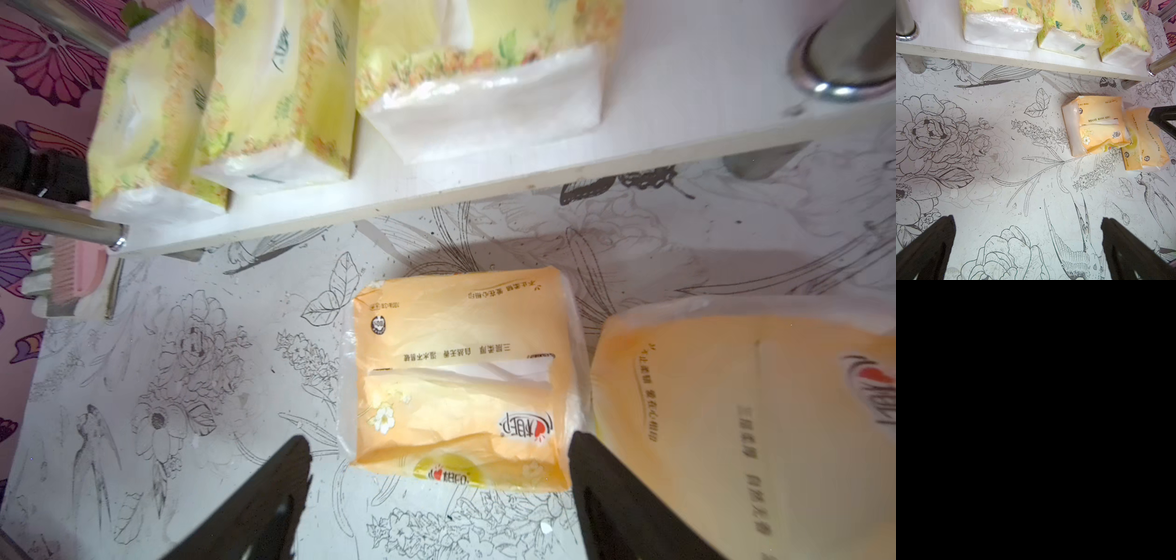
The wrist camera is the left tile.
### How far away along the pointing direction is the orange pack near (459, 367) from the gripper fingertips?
About 7.0 centimetres along the axis.

